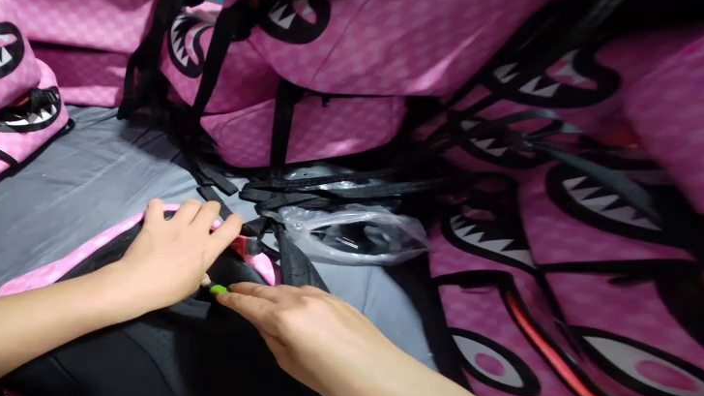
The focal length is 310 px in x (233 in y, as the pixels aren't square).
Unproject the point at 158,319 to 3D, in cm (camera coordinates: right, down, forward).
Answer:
(-17.0, 17.0, 27.1)

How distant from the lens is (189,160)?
0.563m

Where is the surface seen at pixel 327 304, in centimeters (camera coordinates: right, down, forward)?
(-1.0, 9.7, 23.6)

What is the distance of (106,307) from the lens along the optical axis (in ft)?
0.513

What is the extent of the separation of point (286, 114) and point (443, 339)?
50.1 cm

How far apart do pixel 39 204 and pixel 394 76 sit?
56.0cm

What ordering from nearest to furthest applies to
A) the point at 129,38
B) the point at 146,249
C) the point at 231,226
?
the point at 146,249 → the point at 231,226 → the point at 129,38

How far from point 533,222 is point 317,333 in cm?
47.8

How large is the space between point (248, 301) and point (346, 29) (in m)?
0.413

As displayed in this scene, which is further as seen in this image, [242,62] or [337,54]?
[242,62]

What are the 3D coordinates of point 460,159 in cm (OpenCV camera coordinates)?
(16.2, -8.5, 76.6)

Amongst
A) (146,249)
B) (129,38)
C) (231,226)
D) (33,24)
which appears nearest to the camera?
(146,249)

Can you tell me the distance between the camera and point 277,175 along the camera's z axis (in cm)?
61.6

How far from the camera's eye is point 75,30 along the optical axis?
0.416 meters

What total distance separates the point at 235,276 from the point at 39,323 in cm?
20.7

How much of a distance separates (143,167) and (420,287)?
0.556 meters

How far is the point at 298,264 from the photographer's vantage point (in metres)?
0.337

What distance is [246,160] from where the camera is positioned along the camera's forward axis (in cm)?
60.5

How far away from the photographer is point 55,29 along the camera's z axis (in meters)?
0.392

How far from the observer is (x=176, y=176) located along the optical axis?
1.751 feet

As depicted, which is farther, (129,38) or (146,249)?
(129,38)

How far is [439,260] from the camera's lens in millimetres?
651

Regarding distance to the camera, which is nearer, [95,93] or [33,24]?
[33,24]
